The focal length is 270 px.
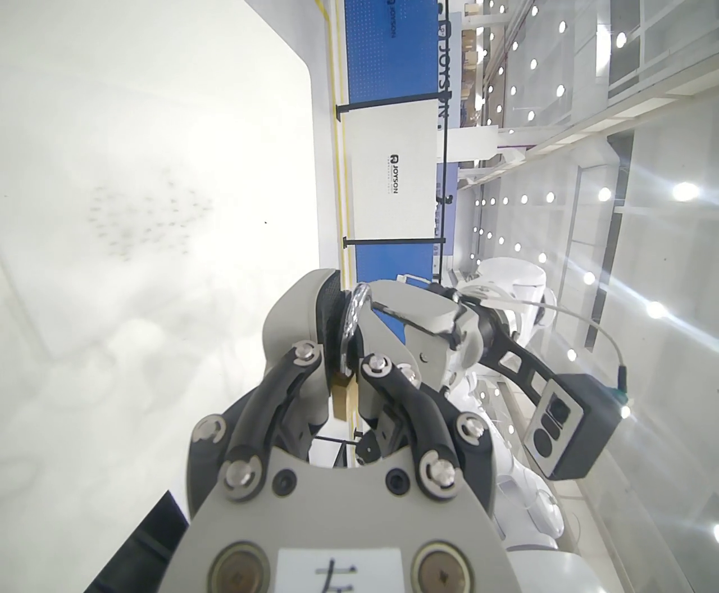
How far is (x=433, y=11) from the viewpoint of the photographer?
2385 millimetres

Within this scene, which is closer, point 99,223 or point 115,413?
point 99,223

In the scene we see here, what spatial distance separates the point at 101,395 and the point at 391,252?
3.314 metres

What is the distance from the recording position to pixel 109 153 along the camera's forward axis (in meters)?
0.216

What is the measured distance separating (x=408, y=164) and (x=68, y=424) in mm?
3307

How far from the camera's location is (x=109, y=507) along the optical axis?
0.237m

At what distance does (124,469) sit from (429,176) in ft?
10.764

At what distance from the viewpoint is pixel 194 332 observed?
1.104 feet

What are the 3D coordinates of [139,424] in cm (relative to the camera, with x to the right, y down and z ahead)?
(-21.9, 13.3, 26.9)

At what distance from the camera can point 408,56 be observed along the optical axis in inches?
102.00

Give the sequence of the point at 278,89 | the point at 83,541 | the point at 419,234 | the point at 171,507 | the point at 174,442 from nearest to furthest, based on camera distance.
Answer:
the point at 83,541
the point at 174,442
the point at 278,89
the point at 171,507
the point at 419,234

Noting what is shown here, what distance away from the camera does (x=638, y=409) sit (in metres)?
4.104

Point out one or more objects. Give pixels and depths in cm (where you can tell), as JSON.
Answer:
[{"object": "tabletop", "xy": [168, 113], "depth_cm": 26.8}, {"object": "white sticker", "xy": [339, 569]}, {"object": "white board", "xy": [393, 181], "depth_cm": 307.1}, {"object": "blue board", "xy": [388, 56], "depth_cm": 264.0}]

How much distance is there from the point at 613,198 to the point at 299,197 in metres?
7.625

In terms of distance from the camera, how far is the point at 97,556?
0.724 feet

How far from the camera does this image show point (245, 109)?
1.276 feet

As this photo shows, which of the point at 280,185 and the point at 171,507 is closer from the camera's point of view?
the point at 280,185

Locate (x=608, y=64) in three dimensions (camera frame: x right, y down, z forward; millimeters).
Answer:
(5210, -4688, 4702)
